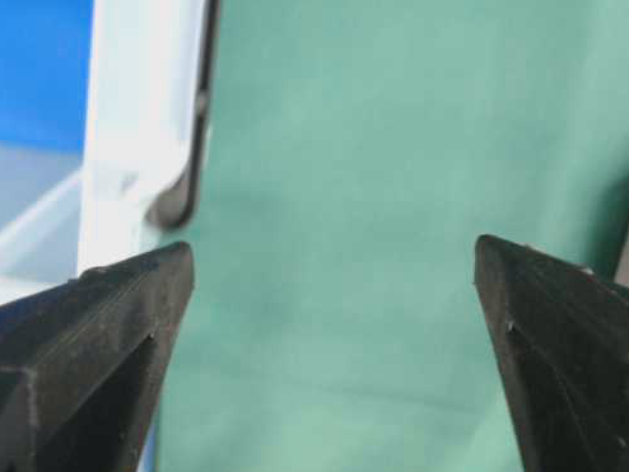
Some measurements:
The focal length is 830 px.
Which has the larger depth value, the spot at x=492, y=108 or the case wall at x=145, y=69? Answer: the spot at x=492, y=108
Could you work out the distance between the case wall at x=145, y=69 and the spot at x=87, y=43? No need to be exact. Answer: approx. 145 mm
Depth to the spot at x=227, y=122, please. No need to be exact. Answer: approx. 386 mm
